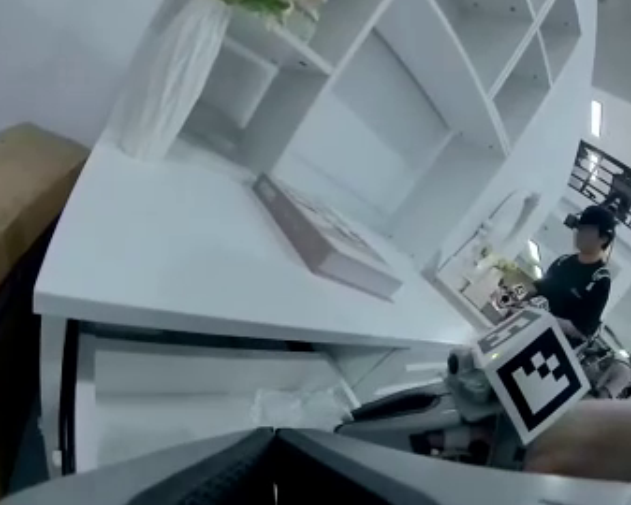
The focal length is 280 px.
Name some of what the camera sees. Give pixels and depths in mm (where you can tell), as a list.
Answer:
- drawer (180,399): 290 mm
- person (585,268)

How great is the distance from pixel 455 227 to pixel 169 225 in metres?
1.000

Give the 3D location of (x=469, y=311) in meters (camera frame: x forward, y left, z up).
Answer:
(1.502, -0.872, -0.310)

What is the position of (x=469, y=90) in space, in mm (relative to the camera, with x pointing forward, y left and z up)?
(707, -423, 449)

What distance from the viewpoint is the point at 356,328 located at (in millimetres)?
269

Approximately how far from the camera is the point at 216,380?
0.308m

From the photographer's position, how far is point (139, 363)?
0.229 meters

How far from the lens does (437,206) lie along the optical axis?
1057mm

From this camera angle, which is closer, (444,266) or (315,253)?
(315,253)

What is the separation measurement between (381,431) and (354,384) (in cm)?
21.9

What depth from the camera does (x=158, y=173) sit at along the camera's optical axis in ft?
1.007

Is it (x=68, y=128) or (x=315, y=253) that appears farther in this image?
(x=68, y=128)

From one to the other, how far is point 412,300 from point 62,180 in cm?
64.9

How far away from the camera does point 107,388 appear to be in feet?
0.736

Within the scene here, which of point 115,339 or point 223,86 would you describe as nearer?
point 115,339

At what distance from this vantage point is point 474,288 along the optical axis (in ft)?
5.346

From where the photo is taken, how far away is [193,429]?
26.7cm

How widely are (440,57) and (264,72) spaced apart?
437 mm
